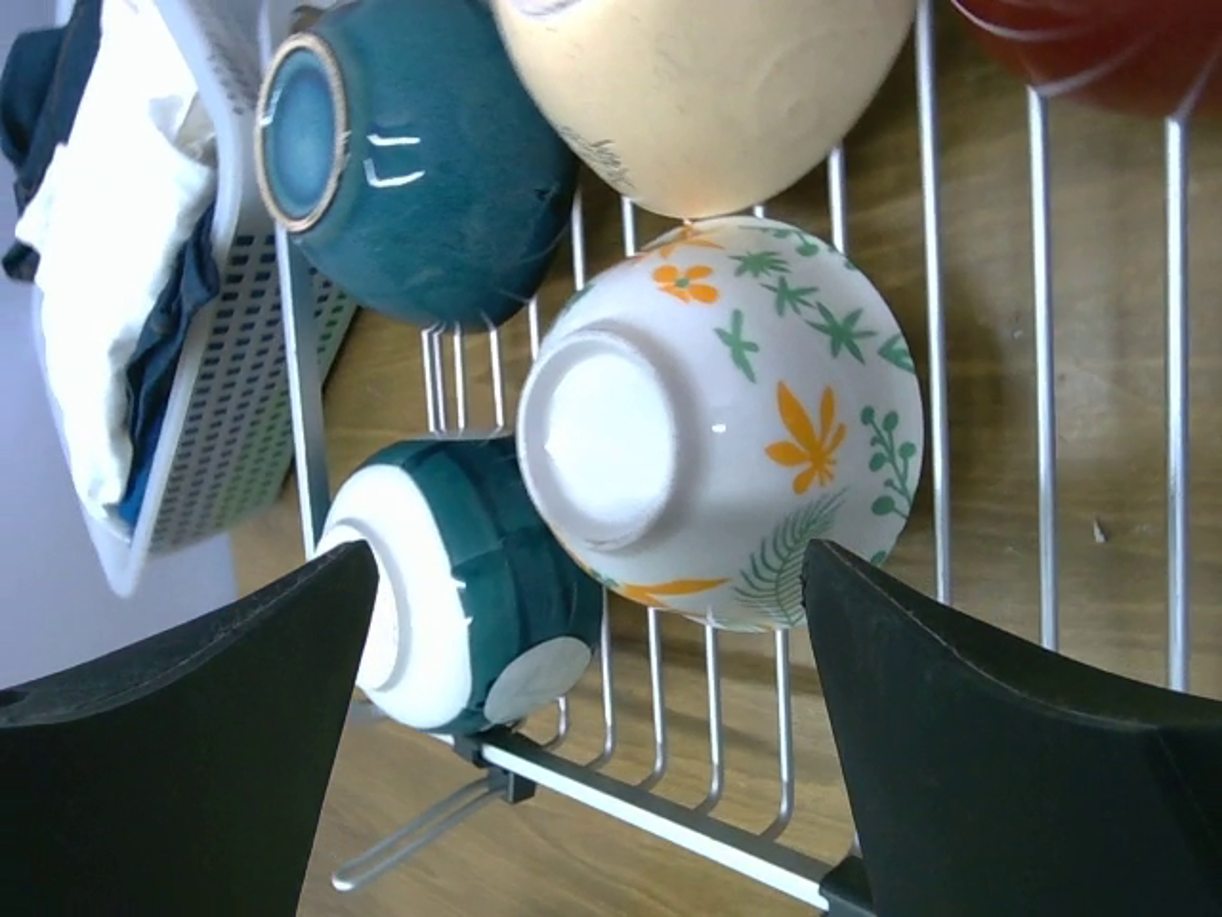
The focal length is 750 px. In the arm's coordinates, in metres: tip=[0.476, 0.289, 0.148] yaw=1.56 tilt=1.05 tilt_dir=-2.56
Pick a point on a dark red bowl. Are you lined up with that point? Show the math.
Dark red bowl: at (1131, 56)
Going straight down, the gripper lands at: (699, 538)
Offset right in the image ≈ 0.078 m
Offset up in the image ≈ 0.094 m
Image right, in the arm's axes = (cos(yaw), sin(yaw)) = (cos(1.56), sin(1.56)) = (0.011, 1.000)
Image up, in the arm's axes = (-sin(yaw), cos(yaw)) = (-1.000, 0.011)
Move = offset right * image right + offset up * image up = 0.078 * (0.011, 1.000) + 0.094 * (-1.000, 0.011) = (-0.093, 0.079) m
New position = tip + move = (0.476, 0.289) + (-0.093, 0.079) = (0.383, 0.368) m
Distance to move = sqrt((-0.093)^2 + 0.079^2) = 0.122 m
Lined up (within 0.02 m)? 0.122 >= 0.02, so no
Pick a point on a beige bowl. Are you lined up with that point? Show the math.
Beige bowl: at (701, 104)
Going straight down, the gripper lands at: (699, 538)
Offset right in the image ≈ -0.001 m
Offset up in the image ≈ 0.100 m
Image right, in the arm's axes = (cos(yaw), sin(yaw)) = (cos(1.56), sin(1.56)) = (0.011, 1.000)
Image up, in the arm's axes = (-sin(yaw), cos(yaw)) = (-1.000, 0.011)
Move = offset right * image right + offset up * image up = -0.001 * (0.011, 1.000) + 0.100 * (-1.000, 0.011) = (-0.100, 0.000) m
New position = tip + move = (0.476, 0.289) + (-0.100, 0.000) = (0.376, 0.289) m
Distance to move = sqrt((-0.100)^2 + 0.000^2) = 0.100 m
Lined up (within 0.02 m)? 0.100 >= 0.02, so no
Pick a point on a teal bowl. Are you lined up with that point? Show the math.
Teal bowl: at (485, 625)
Going straight down, the gripper lands at: (699, 538)
Offset right in the image ≈ -0.083 m
Offset up in the image ≈ -0.036 m
Image right, in the arm's axes = (cos(yaw), sin(yaw)) = (cos(1.56), sin(1.56)) = (0.011, 1.000)
Image up, in the arm's axes = (-sin(yaw), cos(yaw)) = (-1.000, 0.011)
Move = offset right * image right + offset up * image up = -0.083 * (0.011, 1.000) + (-0.036) * (-1.000, 0.011) = (0.035, -0.083) m
New position = tip + move = (0.476, 0.289) + (0.035, -0.083) = (0.511, 0.206) m
Distance to move = sqrt(0.035^2 + (-0.083)^2) = 0.090 m
Lined up (within 0.02 m)? 0.090 >= 0.02, so no
